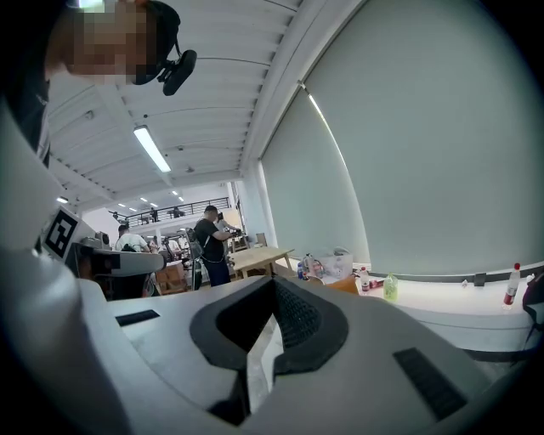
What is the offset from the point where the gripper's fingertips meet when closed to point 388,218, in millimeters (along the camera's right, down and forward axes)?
(811, -10, 613)

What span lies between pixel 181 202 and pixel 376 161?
18.801 feet

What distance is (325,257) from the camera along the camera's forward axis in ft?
4.137

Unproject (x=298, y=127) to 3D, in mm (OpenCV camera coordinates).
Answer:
(306, -1033, 1384)

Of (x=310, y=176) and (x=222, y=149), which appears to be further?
(x=222, y=149)

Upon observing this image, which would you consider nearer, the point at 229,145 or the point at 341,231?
the point at 341,231

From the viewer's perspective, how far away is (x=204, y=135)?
1921 millimetres

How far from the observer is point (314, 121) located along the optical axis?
45.14 inches

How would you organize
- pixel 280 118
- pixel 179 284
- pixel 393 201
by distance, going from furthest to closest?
pixel 179 284, pixel 280 118, pixel 393 201

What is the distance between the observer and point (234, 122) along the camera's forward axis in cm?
187.0

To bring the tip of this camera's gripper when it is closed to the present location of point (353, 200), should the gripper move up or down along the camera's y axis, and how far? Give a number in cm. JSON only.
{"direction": "up", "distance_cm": 16.0}

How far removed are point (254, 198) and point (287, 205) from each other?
3.787ft

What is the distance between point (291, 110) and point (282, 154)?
62.5cm

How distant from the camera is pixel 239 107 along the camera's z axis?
5.208 ft

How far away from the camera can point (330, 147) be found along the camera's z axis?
107.4cm

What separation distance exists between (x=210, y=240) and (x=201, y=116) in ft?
5.976

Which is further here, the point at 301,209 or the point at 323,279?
the point at 301,209

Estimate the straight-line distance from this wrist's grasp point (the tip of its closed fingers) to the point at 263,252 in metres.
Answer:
1.878

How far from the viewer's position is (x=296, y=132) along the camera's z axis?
1.449 meters

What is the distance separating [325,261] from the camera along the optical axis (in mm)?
1271

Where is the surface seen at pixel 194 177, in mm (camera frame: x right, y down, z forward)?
(-2152, -942, 3102)

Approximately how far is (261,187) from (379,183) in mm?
2127

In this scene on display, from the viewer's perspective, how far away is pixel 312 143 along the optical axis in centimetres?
126.1

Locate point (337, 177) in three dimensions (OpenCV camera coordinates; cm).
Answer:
(58.9, -32.6, 108.4)

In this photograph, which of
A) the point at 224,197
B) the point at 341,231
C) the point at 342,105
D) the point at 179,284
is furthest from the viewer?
the point at 224,197

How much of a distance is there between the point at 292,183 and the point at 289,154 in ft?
1.377

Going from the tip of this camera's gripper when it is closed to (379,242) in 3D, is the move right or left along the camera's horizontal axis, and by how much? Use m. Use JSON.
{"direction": "right", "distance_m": 0.812}
